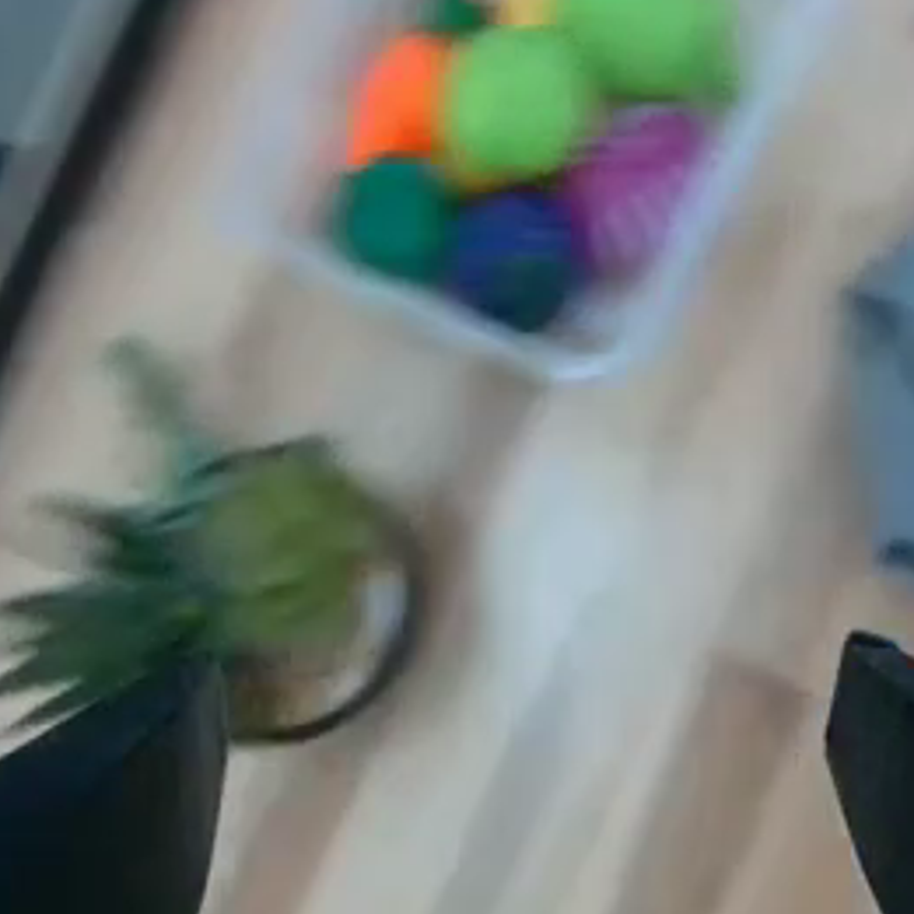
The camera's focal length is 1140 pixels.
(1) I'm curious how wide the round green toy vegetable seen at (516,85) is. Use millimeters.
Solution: 51 millimeters
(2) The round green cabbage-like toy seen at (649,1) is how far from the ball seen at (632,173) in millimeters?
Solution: 57 millimeters
